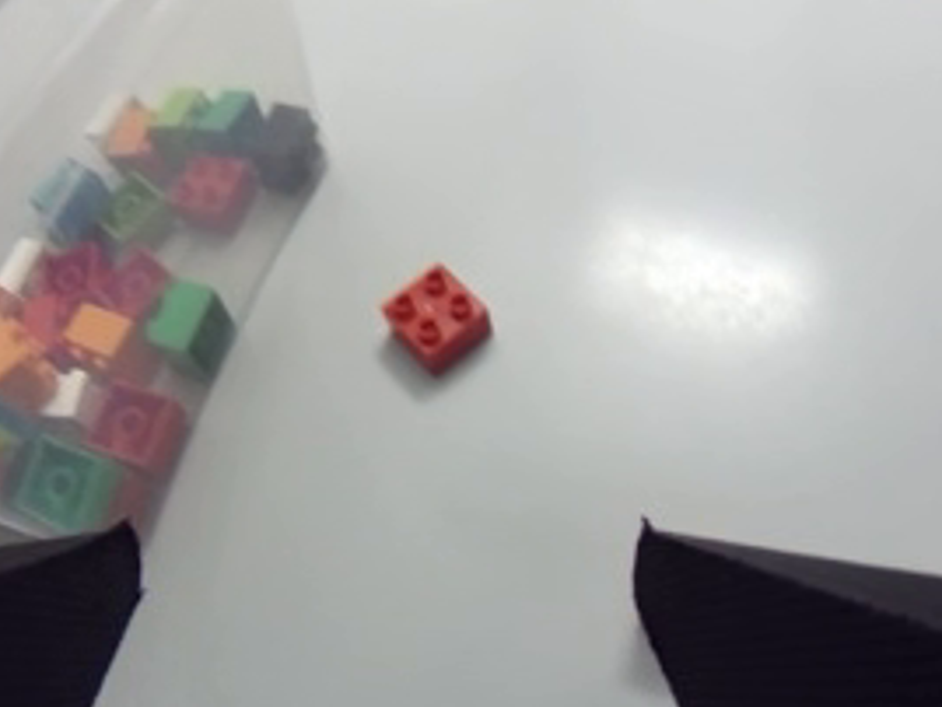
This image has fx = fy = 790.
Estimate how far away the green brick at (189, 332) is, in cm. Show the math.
True size ≈ 3.5 cm
Opposite edges: (175, 362), (213, 287)
Apparent size = √((213 − 175)² + (362 − 287)²) = 84 px
Distance = focal length × true size ÷ apparent size = 790 × 3.5 ÷ 84 = 32.9 cm
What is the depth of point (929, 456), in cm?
25.5
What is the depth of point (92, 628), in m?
0.092
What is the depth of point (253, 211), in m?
0.338
